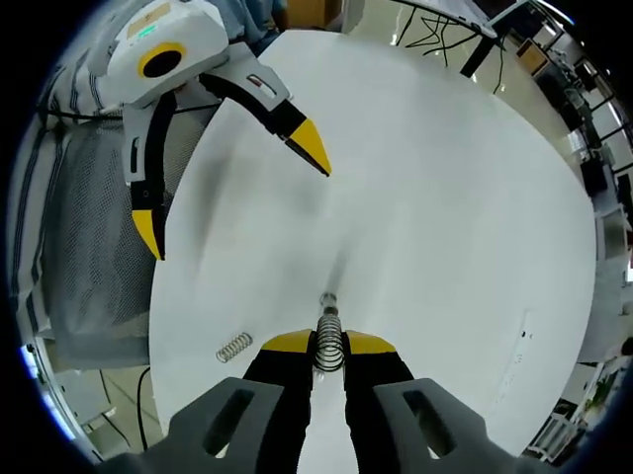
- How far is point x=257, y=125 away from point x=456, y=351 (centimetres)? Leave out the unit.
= 39.5
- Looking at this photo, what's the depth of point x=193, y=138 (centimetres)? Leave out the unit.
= 23.4
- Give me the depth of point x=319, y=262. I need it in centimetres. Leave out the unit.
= 21.7
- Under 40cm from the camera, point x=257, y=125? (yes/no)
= yes
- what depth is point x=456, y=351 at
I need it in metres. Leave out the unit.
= 0.208
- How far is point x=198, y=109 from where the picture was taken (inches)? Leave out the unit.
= 8.7
